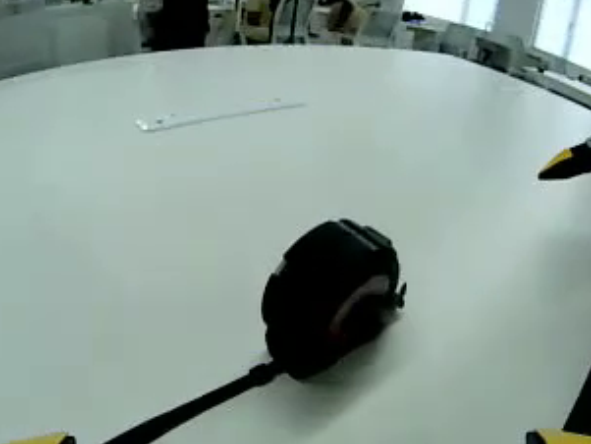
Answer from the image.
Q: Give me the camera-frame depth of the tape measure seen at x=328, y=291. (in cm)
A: 21.7 cm
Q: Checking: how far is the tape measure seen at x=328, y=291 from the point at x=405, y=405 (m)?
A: 0.092 m
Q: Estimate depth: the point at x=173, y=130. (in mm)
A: 568 mm
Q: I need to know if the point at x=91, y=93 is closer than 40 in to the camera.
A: yes
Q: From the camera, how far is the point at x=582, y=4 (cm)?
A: 410.8 cm
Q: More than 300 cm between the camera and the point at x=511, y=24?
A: yes
